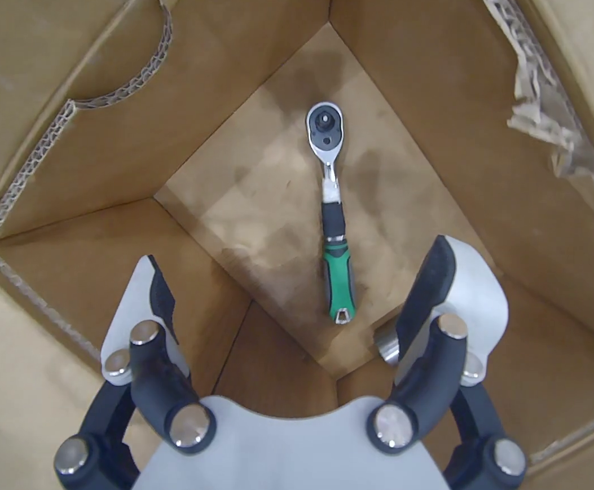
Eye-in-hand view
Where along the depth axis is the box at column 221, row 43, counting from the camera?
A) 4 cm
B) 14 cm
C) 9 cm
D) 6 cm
B
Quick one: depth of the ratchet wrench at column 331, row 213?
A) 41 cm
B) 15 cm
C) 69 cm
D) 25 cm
D
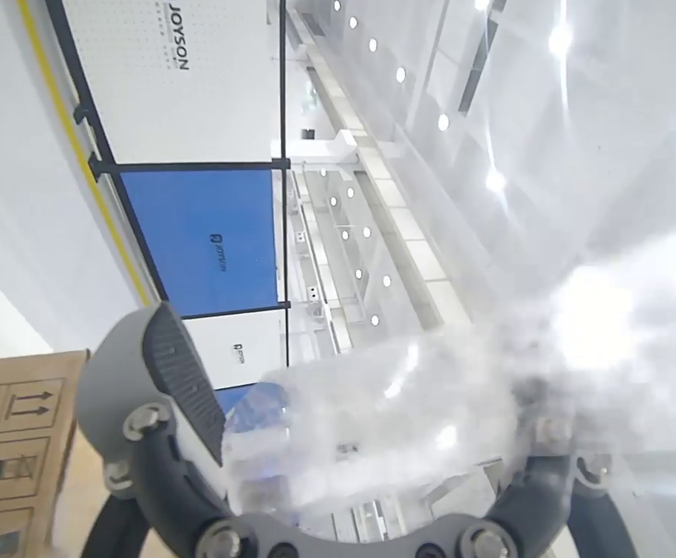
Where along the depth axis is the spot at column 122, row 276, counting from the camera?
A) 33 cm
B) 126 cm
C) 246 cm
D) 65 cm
C
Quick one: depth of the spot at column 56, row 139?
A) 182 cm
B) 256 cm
A
